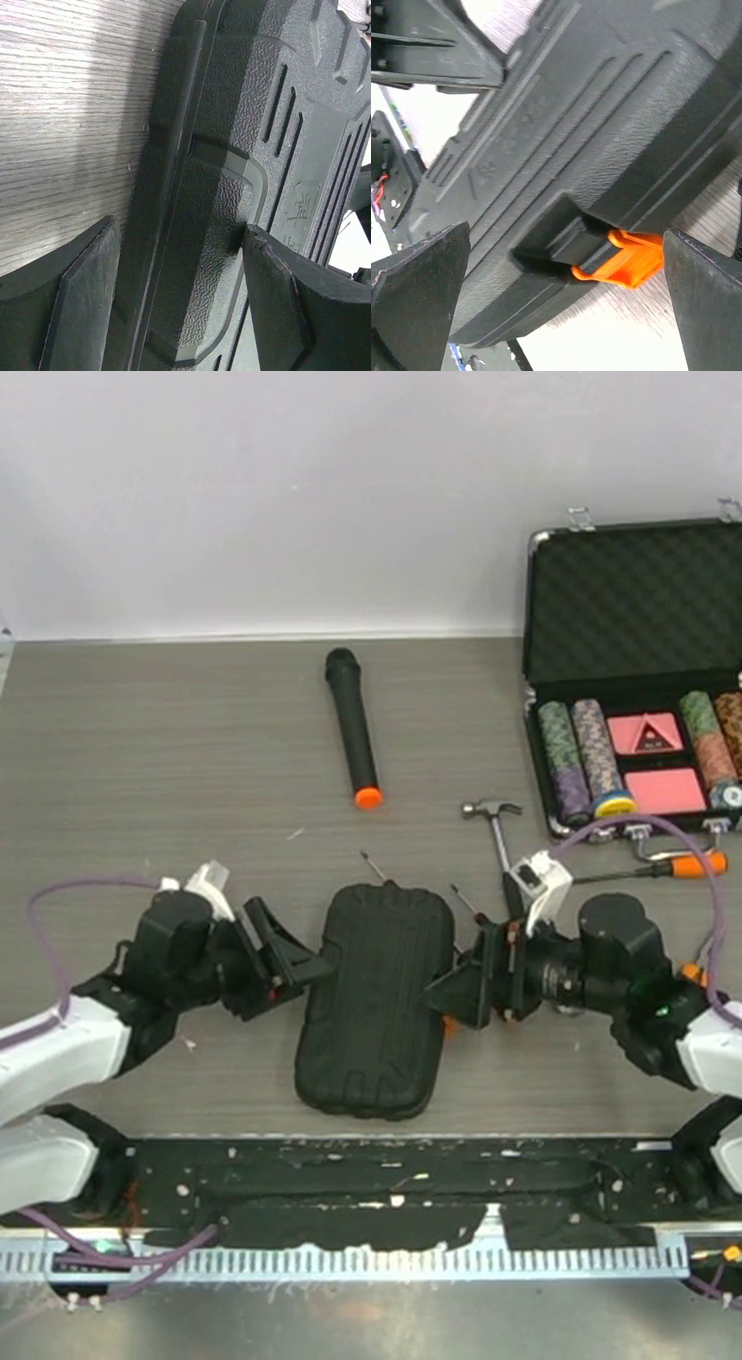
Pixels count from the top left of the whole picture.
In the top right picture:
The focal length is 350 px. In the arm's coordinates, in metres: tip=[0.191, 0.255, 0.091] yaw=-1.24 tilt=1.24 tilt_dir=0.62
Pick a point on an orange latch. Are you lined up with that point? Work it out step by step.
Orange latch: pixel (622, 260)
Spot straight below the gripper: (580, 235)
Gap right in the picture ≈ 0.002 m
Gap up in the picture ≈ -0.009 m
Picture right, in the arm's axes = (cos(yaw), sin(yaw)) = (cos(-1.24), sin(-1.24)) = (0.325, -0.946)
Picture up, in the arm's axes = (-sin(yaw), cos(yaw)) = (0.946, 0.325)
Move = gap right × picture right + gap up × picture up = 0.002 × (0.325, -0.946) + (-0.009) × (0.946, 0.325) = (-0.008, -0.005) m
Target = tip + move = (0.191, 0.255) + (-0.008, -0.005) = (0.183, 0.250) m
Distance to move = √((-0.008)² + (-0.005)²) = 0.009 m
Lined up (within 0.02 m)? 0.009 < 0.02, so yes
